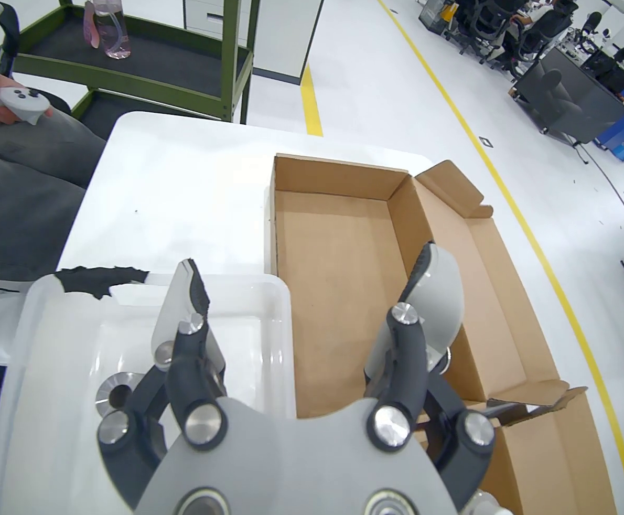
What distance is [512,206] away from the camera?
5.431ft

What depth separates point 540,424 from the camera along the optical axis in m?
0.30

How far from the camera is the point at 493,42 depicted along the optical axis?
2.96 metres

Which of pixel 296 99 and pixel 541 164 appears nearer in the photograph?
pixel 296 99

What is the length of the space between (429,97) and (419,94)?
4.09 inches

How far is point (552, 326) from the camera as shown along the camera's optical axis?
4.114 feet

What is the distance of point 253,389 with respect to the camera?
269mm

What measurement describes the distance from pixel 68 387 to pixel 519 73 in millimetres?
5061

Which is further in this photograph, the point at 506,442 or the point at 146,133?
the point at 146,133

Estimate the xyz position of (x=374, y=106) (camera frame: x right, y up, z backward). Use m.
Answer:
(0.443, 1.086, -1.748)

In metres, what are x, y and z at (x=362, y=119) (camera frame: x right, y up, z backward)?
(0.328, 0.916, -1.623)

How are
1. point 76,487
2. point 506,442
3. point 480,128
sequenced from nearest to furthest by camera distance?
point 76,487 → point 506,442 → point 480,128

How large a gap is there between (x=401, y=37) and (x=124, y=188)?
3.57 m

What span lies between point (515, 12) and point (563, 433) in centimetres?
433.4

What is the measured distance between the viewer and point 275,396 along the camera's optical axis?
0.23 metres

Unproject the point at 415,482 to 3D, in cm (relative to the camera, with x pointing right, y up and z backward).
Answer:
(2.2, -4.7, -5.0)

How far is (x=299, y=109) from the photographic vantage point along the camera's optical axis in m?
1.49

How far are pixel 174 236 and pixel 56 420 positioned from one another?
0.22 metres

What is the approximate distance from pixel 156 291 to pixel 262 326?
12.3cm

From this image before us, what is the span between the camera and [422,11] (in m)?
3.23

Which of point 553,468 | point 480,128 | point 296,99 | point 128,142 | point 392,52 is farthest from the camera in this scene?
point 392,52

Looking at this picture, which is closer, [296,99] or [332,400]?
[332,400]

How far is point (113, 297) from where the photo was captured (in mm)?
217
